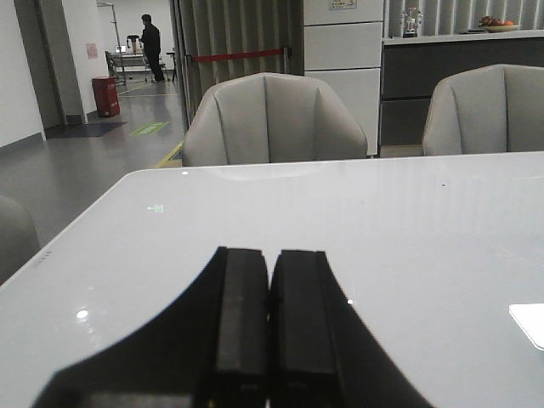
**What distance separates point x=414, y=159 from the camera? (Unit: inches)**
about 35.1 in

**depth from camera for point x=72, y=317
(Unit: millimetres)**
about 439 mm

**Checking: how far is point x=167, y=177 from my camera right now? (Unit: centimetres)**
about 87.8 cm

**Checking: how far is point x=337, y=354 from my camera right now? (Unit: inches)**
about 3.0 in

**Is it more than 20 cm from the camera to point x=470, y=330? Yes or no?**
yes

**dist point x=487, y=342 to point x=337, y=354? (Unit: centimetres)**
about 35.7 cm

